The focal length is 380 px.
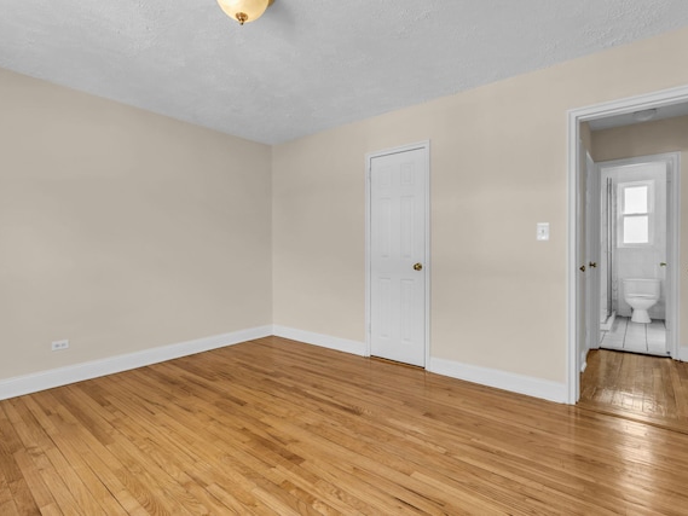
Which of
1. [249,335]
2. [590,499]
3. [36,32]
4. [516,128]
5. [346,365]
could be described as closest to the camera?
[590,499]

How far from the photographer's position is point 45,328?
323 cm

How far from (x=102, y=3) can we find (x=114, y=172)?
1829mm

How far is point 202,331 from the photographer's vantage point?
14.4 feet

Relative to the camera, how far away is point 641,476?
1.95m

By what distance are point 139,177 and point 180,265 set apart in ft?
3.34

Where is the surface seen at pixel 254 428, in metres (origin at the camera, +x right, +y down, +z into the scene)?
(-0.60, 1.13, 2.49)

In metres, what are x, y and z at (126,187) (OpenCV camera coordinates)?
(-2.18, -0.70, 3.74)

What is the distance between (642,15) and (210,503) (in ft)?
11.9

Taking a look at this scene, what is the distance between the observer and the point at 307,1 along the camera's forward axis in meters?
2.17

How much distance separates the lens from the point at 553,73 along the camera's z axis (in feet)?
9.63

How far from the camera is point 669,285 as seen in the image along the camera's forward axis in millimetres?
4100

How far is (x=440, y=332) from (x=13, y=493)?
3115 millimetres

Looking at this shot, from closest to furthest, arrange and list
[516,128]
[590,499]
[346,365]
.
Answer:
[590,499] → [516,128] → [346,365]

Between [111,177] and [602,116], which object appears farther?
[111,177]

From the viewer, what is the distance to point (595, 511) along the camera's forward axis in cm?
169

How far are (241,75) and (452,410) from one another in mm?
3109

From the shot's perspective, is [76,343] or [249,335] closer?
[76,343]

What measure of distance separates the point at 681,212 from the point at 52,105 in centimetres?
619

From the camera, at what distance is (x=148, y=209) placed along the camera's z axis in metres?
3.91

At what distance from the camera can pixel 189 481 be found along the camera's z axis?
1922 millimetres

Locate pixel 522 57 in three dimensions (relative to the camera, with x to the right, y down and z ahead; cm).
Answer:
(133, -149, 280)

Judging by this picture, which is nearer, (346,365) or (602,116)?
(602,116)
